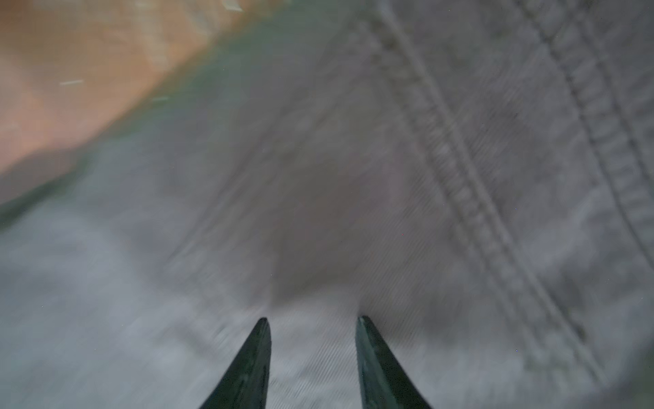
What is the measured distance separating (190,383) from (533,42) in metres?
0.205

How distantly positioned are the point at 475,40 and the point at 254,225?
0.111 metres

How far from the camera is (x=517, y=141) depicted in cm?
7.9

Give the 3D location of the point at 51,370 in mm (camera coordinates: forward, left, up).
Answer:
(125, 147, -86)

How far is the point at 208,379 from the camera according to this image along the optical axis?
0.125m

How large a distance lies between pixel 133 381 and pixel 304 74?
0.174m

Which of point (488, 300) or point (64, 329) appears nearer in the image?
point (488, 300)

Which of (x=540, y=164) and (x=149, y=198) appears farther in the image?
(x=149, y=198)

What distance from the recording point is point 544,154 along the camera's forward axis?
7.8 cm

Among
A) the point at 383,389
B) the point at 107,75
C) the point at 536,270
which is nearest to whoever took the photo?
the point at 383,389

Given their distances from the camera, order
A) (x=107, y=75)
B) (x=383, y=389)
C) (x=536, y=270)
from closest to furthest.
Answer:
(x=383, y=389), (x=536, y=270), (x=107, y=75)

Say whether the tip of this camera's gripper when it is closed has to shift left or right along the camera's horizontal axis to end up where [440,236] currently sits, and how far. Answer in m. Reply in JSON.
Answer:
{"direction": "right", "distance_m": 0.051}

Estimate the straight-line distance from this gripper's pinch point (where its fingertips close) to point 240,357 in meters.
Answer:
0.034

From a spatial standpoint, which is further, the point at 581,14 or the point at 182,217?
the point at 182,217

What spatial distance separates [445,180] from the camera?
90mm

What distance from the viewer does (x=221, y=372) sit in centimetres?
12.5

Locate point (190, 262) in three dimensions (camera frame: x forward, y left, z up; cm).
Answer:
(11.6, 6.5, -2.9)

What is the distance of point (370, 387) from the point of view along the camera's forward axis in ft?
0.258

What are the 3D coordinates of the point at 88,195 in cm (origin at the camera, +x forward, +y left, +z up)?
(11.3, 11.4, 0.3)

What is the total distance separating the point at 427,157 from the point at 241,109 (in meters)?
0.083

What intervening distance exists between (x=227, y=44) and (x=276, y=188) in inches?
2.48

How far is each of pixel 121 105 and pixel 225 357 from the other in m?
0.129

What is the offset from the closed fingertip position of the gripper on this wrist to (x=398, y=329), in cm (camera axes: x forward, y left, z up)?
(1.2, -3.7, -0.4)

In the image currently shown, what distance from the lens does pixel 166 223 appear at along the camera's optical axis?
11.4 centimetres

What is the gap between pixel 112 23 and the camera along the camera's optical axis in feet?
0.335

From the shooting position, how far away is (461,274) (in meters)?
0.096

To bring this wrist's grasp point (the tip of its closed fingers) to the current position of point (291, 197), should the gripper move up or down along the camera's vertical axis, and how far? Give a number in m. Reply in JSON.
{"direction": "up", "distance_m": 0.053}
